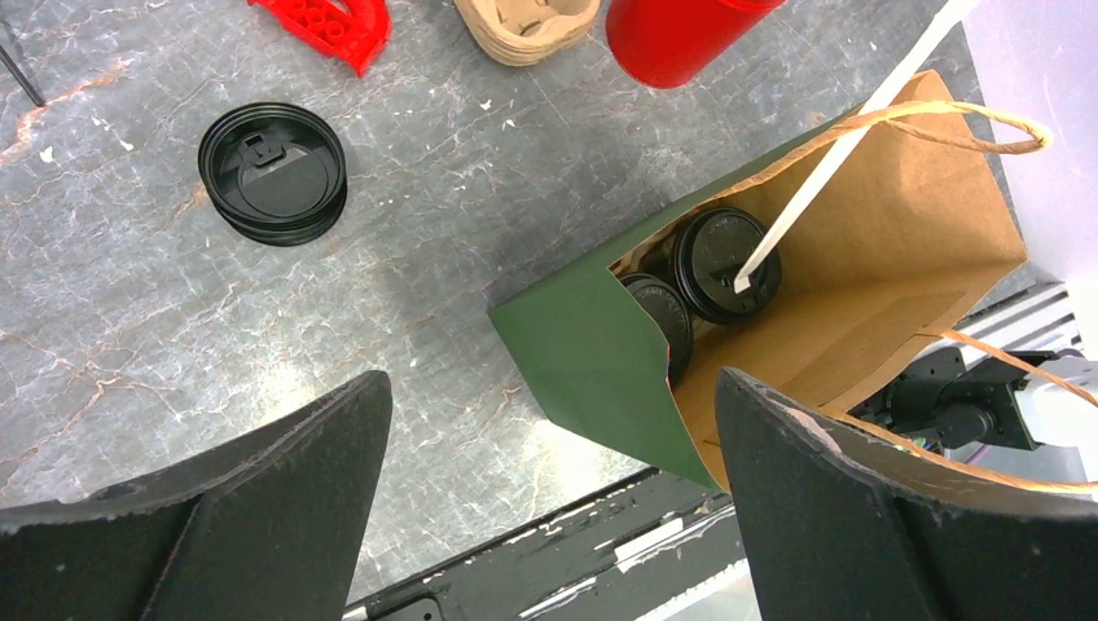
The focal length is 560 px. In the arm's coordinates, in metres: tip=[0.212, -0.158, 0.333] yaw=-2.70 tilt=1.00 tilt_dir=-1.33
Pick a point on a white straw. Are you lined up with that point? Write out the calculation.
White straw: pixel (931, 35)
Spot straight below the gripper: (437, 369)
Offset right in the image ≈ 0.172 m
Offset up in the image ≈ 0.140 m
Image right, in the arm's axes = (cos(yaw), sin(yaw)) = (cos(-2.70), sin(-2.70)) = (-0.904, -0.427)
Image up, in the arm's axes = (-sin(yaw), cos(yaw)) = (0.427, -0.904)
Move = offset right · image right + offset up · image up = 0.172 · (-0.904, -0.427) + 0.140 · (0.427, -0.904) = (-0.096, -0.200) m
New position = tip + move = (0.212, -0.158) + (-0.096, -0.200) = (0.116, -0.358) m
Length of the move = √((-0.096)² + (-0.200)²) = 0.222 m
Lined up (within 0.02 m)? 0.222 ≥ 0.02, so no
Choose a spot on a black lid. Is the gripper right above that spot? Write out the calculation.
Black lid: pixel (272, 164)
Spot straight below the gripper: (437, 369)
Offset right in the image ≈ -0.121 m
Offset up in the image ≈ 0.145 m
Image right, in the arm's axes = (cos(yaw), sin(yaw)) = (cos(-2.70), sin(-2.70)) = (-0.904, -0.427)
Image up, in the arm's axes = (-sin(yaw), cos(yaw)) = (0.427, -0.904)
Move = offset right · image right + offset up · image up = -0.121 · (-0.904, -0.427) + 0.145 · (0.427, -0.904) = (0.171, -0.079) m
New position = tip + move = (0.212, -0.158) + (0.171, -0.079) = (0.383, -0.237) m
Length of the move = √(0.171² + (-0.079)²) = 0.188 m
Lined up (within 0.02 m)? 0.188 ≥ 0.02, so no
